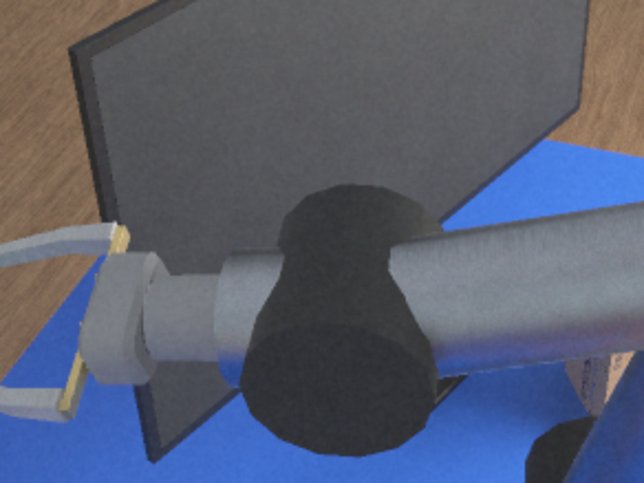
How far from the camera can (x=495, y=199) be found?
1410mm

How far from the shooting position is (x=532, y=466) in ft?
2.96

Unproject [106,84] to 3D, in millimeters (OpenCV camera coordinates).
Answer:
(-132, -97, 802)

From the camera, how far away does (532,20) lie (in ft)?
3.89

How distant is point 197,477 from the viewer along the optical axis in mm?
1143

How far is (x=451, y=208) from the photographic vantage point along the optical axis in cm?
121.7

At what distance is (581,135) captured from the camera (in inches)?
100.51

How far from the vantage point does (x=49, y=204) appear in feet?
8.08

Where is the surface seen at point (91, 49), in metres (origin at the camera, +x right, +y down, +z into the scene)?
(-0.138, -0.116, 0.780)

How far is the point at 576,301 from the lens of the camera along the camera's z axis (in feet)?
2.25

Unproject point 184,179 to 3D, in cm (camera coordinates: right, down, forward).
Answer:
(-9.5, -4.3, 89.7)

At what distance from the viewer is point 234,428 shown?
3.876ft
